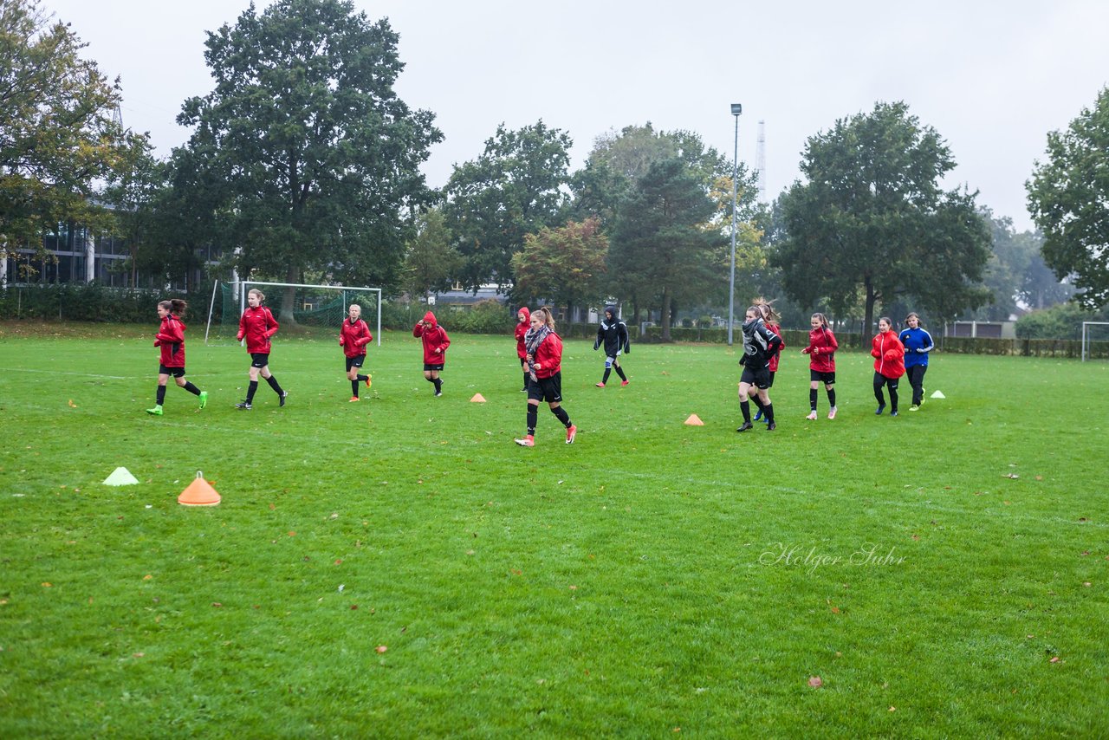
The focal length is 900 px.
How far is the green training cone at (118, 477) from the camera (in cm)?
856.2
